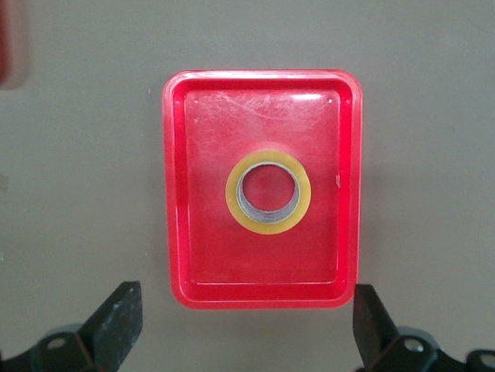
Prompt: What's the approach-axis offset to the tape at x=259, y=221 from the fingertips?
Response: Approx. 12.3 in.

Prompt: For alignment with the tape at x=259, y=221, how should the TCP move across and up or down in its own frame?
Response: Left by 0.3 in; down by 2.2 in.

